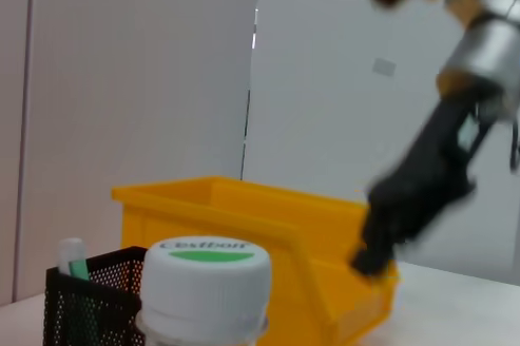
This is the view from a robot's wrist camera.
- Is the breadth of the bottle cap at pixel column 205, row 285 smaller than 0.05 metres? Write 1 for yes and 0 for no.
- 1
